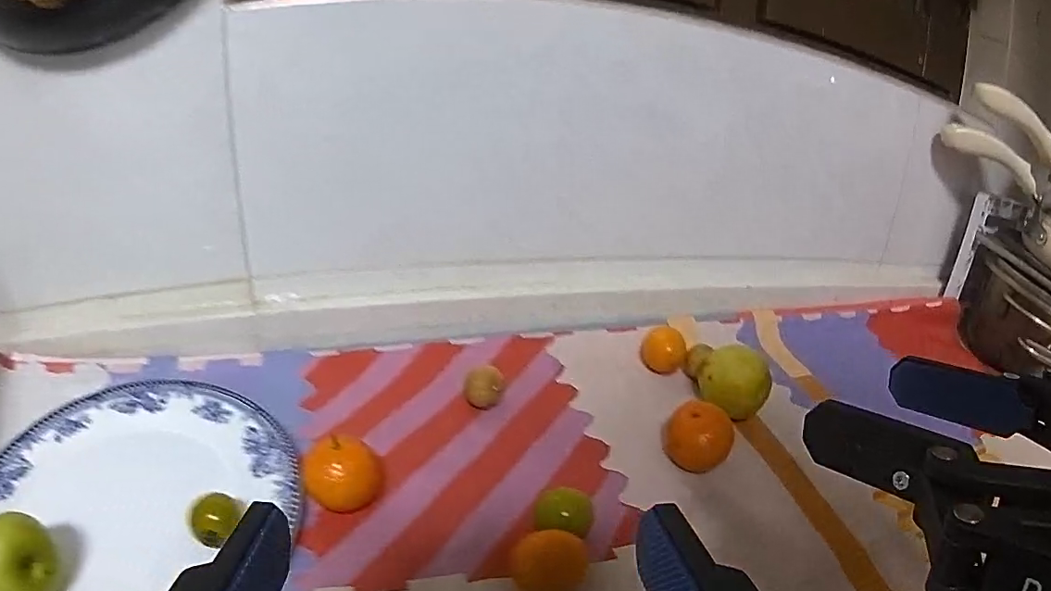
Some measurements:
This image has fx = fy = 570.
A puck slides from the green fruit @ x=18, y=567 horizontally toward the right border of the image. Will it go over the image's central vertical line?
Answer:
yes
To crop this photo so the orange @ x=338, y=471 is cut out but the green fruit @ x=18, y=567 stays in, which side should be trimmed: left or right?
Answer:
right
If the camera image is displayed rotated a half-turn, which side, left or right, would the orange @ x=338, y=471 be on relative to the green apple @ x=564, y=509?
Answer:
right
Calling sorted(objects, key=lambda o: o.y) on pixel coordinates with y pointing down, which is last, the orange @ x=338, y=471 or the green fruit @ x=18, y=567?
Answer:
the green fruit
